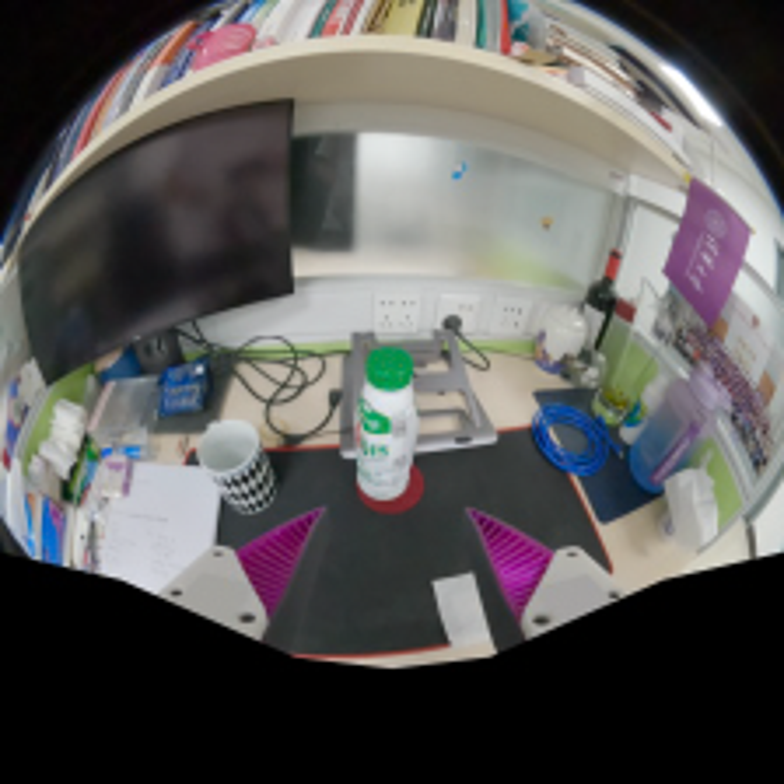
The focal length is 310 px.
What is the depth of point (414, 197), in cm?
42.1
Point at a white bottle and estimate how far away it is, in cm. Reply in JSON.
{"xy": [386, 421], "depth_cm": 26.2}
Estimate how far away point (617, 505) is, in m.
0.337
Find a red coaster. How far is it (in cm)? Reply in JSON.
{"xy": [411, 498], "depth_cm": 35.5}
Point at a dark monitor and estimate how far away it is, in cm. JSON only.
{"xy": [190, 218], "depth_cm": 28.8}
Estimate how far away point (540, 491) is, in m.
0.367
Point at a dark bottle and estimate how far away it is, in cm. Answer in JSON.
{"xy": [600, 302], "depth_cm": 48.7}
